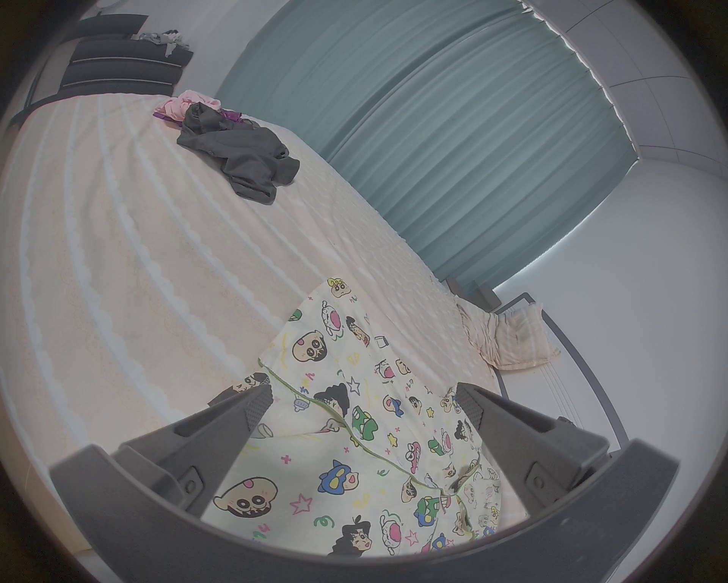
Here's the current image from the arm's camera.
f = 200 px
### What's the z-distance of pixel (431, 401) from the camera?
Depth: 35.7 centimetres.

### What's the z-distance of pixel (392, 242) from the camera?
Depth: 94.6 centimetres.

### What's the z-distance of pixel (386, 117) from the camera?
Depth: 110.0 centimetres.

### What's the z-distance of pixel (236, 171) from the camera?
Depth: 31.2 centimetres.

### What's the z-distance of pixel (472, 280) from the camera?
Depth: 155.8 centimetres.

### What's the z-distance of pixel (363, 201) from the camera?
Depth: 106.5 centimetres.

